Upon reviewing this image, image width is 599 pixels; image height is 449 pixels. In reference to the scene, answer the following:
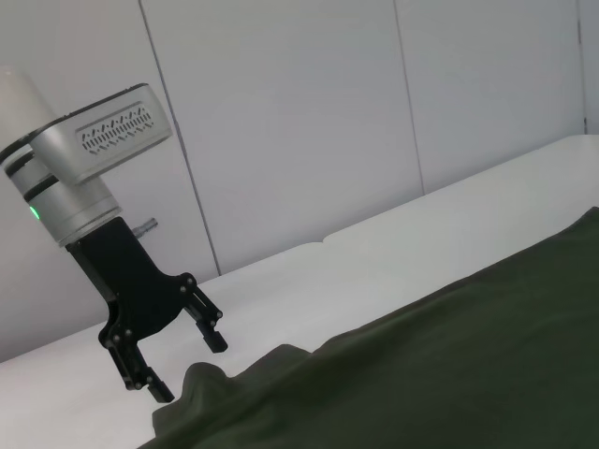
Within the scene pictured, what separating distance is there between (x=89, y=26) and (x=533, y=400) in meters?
0.641

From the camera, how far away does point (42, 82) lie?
69.7 cm

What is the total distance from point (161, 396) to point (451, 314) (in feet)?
0.938

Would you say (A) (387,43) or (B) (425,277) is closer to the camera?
(B) (425,277)

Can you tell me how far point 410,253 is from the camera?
2.436 ft

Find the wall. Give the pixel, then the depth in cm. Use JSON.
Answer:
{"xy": [299, 113], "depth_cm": 85.1}

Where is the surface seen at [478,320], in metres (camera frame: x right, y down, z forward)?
(0.167, 0.090, 0.545)

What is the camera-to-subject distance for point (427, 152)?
0.972m

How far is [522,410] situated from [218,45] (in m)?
0.594

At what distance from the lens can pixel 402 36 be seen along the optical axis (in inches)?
35.46

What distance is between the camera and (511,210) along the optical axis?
807mm

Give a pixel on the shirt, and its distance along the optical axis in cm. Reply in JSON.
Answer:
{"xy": [449, 373], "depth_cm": 47.6}

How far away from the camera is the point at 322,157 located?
0.883 metres

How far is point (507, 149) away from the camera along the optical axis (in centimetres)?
104.8

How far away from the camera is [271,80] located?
0.821 meters

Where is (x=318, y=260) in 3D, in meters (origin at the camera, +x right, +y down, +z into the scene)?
(0.020, 0.048, 0.795)

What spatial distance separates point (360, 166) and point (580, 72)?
1.596ft

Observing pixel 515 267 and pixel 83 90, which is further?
pixel 83 90

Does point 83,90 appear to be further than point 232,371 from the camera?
Yes
